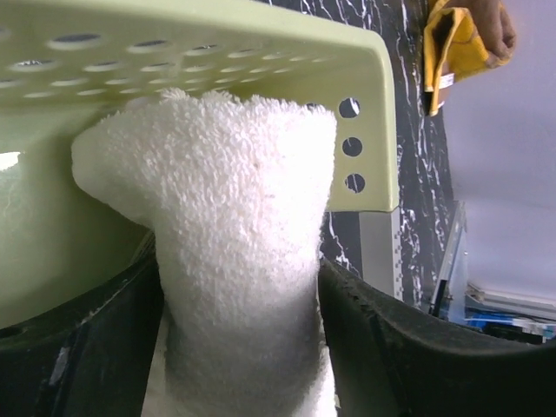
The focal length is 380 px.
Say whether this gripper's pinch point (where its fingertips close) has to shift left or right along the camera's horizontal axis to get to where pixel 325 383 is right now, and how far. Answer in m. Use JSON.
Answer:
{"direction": "right", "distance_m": 0.030}

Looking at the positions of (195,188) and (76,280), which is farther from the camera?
(76,280)

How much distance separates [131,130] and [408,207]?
1.415 feet

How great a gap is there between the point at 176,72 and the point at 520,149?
69.7 cm

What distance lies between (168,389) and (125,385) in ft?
0.067

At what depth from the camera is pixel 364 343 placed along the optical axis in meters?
0.082

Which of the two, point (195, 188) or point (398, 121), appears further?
point (398, 121)

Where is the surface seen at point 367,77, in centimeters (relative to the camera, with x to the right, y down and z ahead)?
(3.2, -4.8, 14.1)

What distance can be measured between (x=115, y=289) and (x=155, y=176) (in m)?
0.032

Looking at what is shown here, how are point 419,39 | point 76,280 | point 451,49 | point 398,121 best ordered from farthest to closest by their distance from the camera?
point 451,49 → point 419,39 → point 398,121 → point 76,280

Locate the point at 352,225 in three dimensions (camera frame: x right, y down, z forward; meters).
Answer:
(0.063, 0.015, 0.332)

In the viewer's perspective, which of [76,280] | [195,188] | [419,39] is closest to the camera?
[195,188]

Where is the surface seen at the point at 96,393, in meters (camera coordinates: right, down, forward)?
(-0.038, 0.039, 0.075)

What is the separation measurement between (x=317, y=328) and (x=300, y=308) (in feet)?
0.044

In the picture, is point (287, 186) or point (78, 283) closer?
point (287, 186)

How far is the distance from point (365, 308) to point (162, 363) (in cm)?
6.5

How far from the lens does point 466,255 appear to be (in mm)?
872

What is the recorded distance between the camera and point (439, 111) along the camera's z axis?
588 mm

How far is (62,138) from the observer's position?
0.119 m

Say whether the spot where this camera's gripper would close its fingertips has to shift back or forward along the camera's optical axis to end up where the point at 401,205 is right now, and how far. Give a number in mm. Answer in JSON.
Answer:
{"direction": "forward", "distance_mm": 306}

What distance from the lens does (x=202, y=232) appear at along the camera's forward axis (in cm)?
9.7

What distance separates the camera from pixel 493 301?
0.881 m

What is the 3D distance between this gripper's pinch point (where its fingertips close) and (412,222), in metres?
0.396

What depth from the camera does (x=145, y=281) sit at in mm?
111

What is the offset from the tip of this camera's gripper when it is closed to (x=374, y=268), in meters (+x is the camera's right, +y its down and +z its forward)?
(0.057, 0.006, 0.018)

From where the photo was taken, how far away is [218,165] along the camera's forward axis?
96mm

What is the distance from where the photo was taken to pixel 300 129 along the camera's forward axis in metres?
0.105
